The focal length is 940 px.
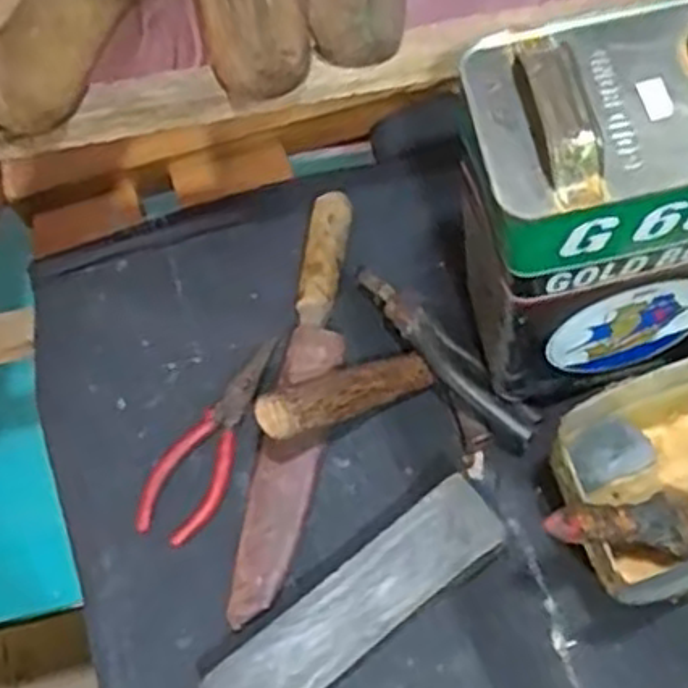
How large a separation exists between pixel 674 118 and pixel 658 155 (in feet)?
0.07

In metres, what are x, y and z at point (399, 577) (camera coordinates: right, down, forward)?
(0.033, 0.138, 0.546)

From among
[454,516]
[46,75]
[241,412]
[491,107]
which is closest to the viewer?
[491,107]

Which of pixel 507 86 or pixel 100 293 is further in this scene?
pixel 100 293

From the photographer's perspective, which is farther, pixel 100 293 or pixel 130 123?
pixel 100 293

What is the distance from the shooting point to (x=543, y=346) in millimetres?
543

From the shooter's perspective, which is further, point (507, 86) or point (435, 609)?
point (435, 609)

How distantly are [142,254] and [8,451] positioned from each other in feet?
1.14

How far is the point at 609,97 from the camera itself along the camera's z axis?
434 millimetres

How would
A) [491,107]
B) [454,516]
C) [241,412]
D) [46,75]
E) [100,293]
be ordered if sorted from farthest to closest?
[100,293], [241,412], [454,516], [46,75], [491,107]

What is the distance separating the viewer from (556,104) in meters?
0.42

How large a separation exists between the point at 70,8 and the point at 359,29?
6.15 inches

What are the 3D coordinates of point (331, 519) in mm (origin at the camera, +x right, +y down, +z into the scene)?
(-7, 113, 600)

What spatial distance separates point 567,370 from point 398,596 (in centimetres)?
17.4

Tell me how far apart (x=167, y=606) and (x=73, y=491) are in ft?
0.33

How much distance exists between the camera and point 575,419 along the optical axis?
555 mm

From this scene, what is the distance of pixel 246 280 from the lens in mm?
679

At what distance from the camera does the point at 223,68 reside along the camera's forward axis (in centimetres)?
51.5

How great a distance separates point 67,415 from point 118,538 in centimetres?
10.0

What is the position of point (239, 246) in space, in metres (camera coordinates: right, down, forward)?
(-0.075, -0.071, 0.696)

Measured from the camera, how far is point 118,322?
68.0 centimetres

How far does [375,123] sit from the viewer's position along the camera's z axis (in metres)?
0.75

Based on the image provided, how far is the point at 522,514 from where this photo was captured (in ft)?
2.06
